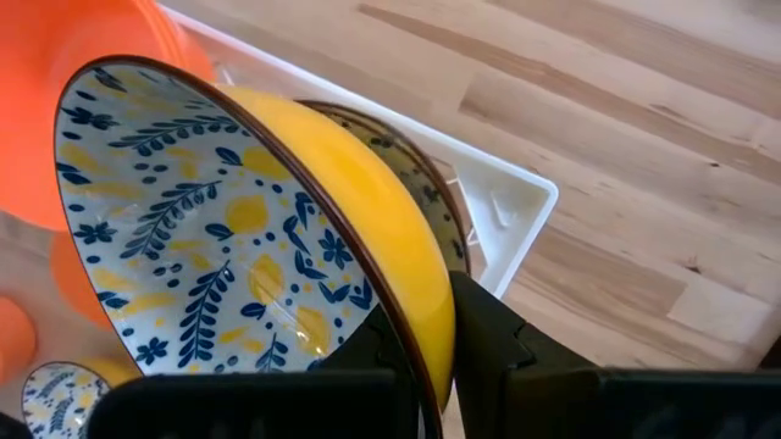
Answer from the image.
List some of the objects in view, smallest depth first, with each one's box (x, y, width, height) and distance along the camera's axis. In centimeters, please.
1. orange plastic bowl: [0, 0, 214, 230], 19.3 cm
2. white plastic dish rack: [162, 6, 396, 292], 20.6 cm
3. orange cup: [50, 232, 62, 98], 38.3 cm
4. orange cup: [0, 296, 37, 88], 42.7 cm

